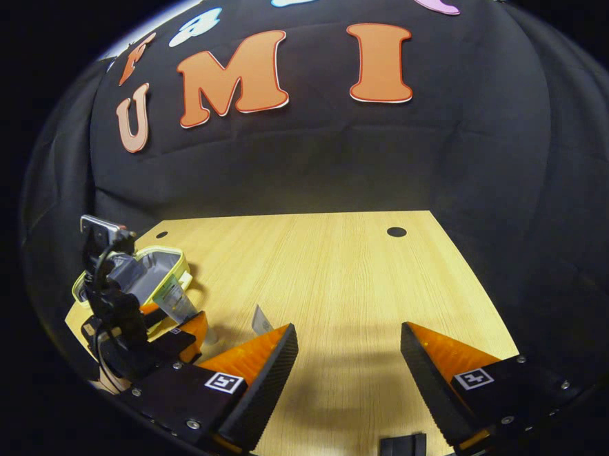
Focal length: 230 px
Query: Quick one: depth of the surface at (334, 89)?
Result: 18.0 in.
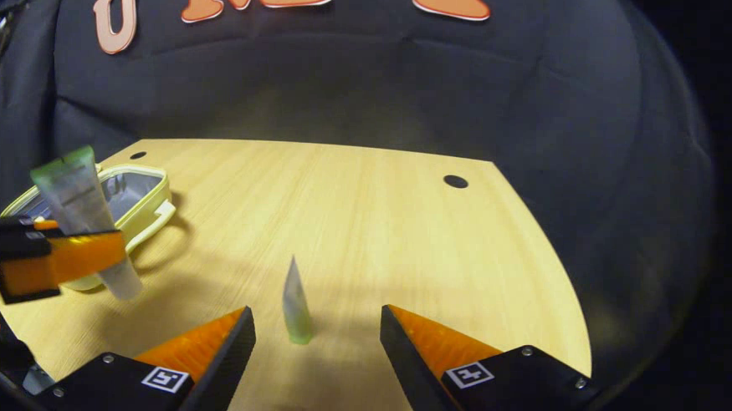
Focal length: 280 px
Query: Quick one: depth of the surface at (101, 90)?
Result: 18.3 in.
